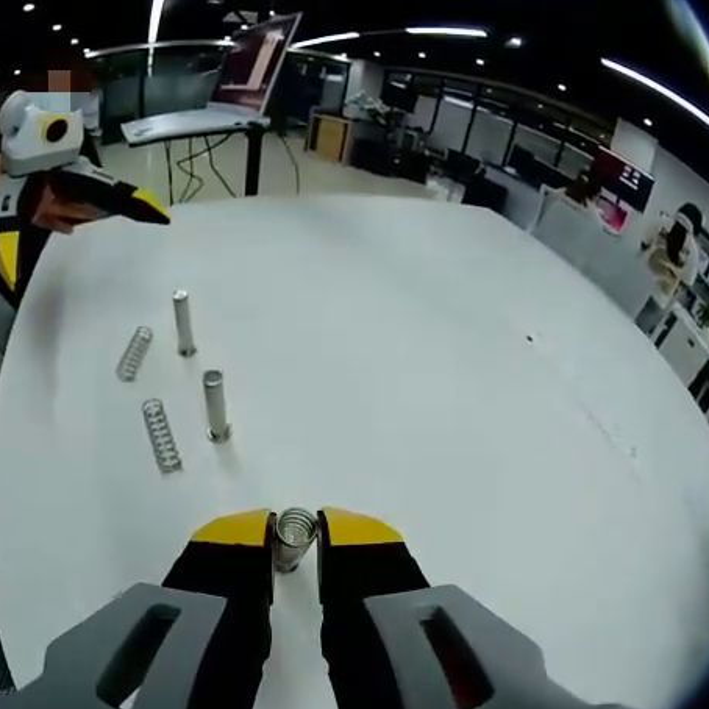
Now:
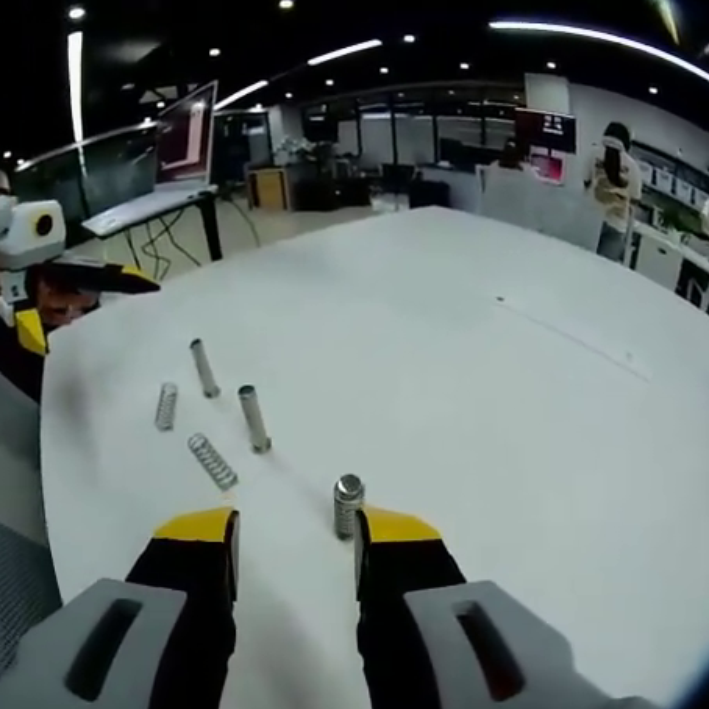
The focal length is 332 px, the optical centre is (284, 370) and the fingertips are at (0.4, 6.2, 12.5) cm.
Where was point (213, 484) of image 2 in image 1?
[155, 462]
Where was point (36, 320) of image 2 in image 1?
[14, 245]
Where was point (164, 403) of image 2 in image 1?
[134, 349]
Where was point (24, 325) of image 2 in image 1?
out of view
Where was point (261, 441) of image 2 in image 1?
[220, 428]
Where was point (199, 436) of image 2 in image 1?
[156, 402]
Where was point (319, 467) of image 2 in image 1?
[273, 475]
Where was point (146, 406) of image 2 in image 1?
[115, 347]
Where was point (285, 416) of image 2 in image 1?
[254, 400]
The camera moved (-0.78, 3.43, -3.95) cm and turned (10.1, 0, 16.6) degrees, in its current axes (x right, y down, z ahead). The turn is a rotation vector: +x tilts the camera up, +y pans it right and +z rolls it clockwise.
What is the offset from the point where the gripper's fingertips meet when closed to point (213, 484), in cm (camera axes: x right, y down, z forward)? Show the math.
Same point in image 1: (155, 462)
Lens distortion: small
Corrected for the turn = (155, 462) rotated by (-10.1, 0, -16.6) degrees = (188, 565)
Parallax in y = 565 - 484 = 81 px
Pixels from centre = 565 - 370 = 195 px
Depth = (focal length * move down - pixels from centre * move ahead) / parallax = (332 * 3.43 - 195 * (-3.95)) / 81 = (1138.76 - (-770.25)) / 81 = 1909.01 / 81 = 23.6 cm
Right of the camera: about -5.3 cm
Down from the camera: about 8.6 cm
From the fingertips = (right, down, depth) - fingertips = (-5.3, 8.6, 23.6) - (0.4, 6.2, 12.5) = (-5.7, 2.4, 11.1) cm
Between the fingers? no
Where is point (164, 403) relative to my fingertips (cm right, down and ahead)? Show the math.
Same point in image 1: (134, 349)
Lens distortion: small
Corrected for the turn = (134, 349) rotated by (-10.1, 0, -16.6) degrees = (140, 452)
Parallax in y = 452 - 403 = 49 px
Pixels from centre = 452 - 370 = 82 px
Depth = (focal length * move down - pixels from centre * move ahead) / parallax = (332 * 3.43 - 82 * (-3.95)) / 49 = (1138.76 - (-323.9)) / 49 = 1462.66 / 49 = 29.9 cm
Right of the camera: about -11.3 cm
Down from the camera: about 3.2 cm
From the fingertips = (right, down, depth) - fingertips = (-11.3, 3.2, 29.9) - (0.4, 6.2, 12.5) = (-11.7, -3.0, 17.4) cm
Between the fingers? no
